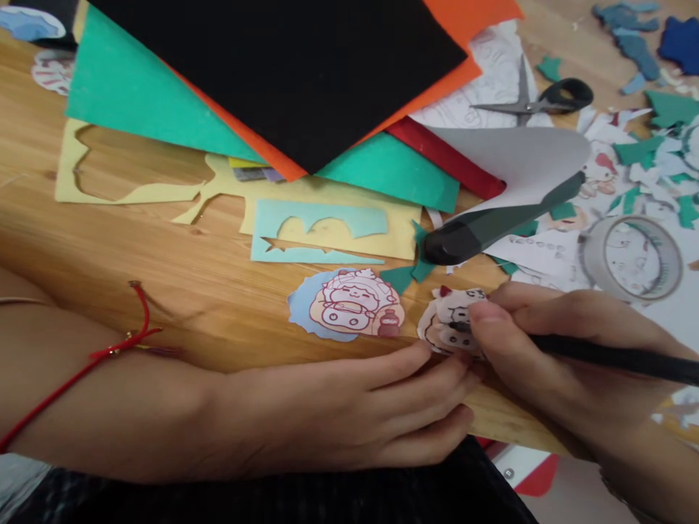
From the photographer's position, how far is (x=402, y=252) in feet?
0.491

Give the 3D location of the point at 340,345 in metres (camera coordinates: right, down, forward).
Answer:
(-0.006, 0.065, 0.134)

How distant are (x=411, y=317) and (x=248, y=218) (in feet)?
0.418

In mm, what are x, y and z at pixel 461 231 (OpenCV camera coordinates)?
(64, -24, 142)

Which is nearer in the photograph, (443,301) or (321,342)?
(321,342)

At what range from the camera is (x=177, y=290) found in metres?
0.114

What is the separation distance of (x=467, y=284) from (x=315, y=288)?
101 mm

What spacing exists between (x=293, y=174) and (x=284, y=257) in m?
0.058

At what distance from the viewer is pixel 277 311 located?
0.127m

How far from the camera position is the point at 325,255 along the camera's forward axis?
13.7cm

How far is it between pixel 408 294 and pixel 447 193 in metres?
0.091

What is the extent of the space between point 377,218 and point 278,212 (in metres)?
0.061

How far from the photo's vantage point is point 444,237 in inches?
5.51

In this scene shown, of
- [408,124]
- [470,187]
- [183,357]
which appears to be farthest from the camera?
[470,187]

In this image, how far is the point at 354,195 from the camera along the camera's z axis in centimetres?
14.8

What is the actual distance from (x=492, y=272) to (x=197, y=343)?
0.194 m

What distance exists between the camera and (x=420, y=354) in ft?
0.415

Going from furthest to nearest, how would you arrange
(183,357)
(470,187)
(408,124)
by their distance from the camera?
(470,187)
(408,124)
(183,357)

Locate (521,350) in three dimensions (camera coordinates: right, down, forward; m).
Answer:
(0.067, 0.047, 0.099)

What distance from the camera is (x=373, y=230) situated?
5.75 inches

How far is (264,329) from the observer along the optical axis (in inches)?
4.87
